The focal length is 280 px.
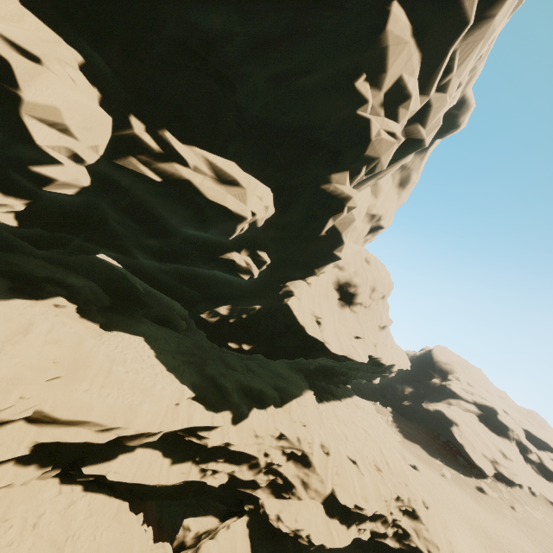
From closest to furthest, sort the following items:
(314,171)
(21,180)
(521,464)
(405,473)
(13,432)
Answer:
(13,432), (21,180), (314,171), (405,473), (521,464)

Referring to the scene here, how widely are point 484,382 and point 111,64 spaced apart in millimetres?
90148

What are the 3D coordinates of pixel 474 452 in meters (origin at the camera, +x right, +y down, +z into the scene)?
(34.20, 30.33, 47.69)

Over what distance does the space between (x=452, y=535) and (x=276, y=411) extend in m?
28.0

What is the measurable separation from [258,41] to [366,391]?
254 feet

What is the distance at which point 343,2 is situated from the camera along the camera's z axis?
1200 cm

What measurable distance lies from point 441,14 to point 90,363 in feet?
76.1

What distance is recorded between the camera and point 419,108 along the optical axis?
649 inches

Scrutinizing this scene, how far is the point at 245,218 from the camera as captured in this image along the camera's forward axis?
1245 cm

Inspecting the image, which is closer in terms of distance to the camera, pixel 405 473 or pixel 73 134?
pixel 73 134

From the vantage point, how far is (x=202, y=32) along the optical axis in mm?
12492

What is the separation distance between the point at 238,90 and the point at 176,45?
123 inches

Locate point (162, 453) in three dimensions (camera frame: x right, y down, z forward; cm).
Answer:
(-542, 843, 1320)

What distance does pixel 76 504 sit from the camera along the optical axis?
10234mm

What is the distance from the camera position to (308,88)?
13.8 m

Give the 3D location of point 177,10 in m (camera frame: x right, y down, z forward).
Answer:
(-4.38, -11.76, 12.23)

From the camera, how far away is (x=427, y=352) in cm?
7719

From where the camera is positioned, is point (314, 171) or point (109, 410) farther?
point (314, 171)

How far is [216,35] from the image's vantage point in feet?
41.1

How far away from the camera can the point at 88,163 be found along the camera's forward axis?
10734 millimetres

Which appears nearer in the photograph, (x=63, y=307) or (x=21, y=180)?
(x=21, y=180)

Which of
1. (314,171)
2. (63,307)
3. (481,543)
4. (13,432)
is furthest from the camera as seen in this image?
(481,543)

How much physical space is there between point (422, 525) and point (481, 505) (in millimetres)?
32603
